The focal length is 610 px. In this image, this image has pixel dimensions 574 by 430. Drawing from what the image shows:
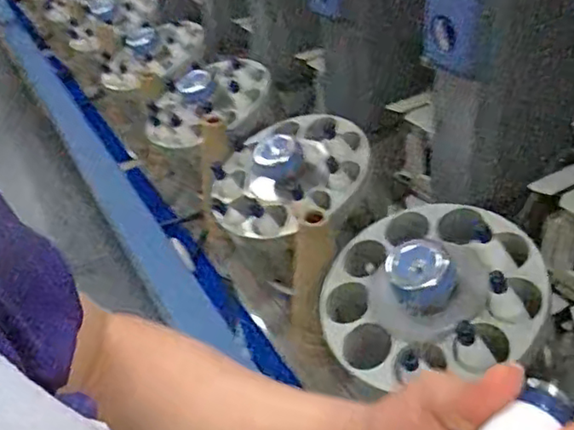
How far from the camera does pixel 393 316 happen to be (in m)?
0.716

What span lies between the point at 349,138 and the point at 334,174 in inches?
3.88

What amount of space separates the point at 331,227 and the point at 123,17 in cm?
95.0

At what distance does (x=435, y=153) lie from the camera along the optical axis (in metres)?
1.089

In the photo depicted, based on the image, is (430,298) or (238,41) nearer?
(430,298)

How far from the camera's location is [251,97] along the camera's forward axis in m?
1.154

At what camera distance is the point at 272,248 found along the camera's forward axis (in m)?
0.892

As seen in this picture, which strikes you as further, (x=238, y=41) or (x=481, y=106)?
(x=238, y=41)

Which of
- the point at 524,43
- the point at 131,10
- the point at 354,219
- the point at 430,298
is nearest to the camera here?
the point at 430,298

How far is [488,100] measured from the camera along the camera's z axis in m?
0.936

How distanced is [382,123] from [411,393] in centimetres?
93.3

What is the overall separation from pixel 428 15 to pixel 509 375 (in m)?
0.812

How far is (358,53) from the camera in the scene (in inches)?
46.20

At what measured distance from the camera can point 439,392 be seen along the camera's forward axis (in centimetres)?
28.3

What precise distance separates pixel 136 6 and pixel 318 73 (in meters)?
0.554

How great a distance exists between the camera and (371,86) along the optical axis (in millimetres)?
1186

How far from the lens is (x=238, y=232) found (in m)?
0.919

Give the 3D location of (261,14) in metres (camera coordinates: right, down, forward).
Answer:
(-0.059, -0.473, 1.413)

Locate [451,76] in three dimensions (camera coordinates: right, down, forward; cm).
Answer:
(26.7, -22.6, 97.4)

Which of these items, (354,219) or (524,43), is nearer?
(524,43)

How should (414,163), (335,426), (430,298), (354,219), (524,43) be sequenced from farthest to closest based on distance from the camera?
(414,163) > (354,219) > (524,43) > (430,298) > (335,426)

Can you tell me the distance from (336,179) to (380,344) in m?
0.270

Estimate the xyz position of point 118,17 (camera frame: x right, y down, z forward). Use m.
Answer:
(-0.437, -0.514, 1.558)
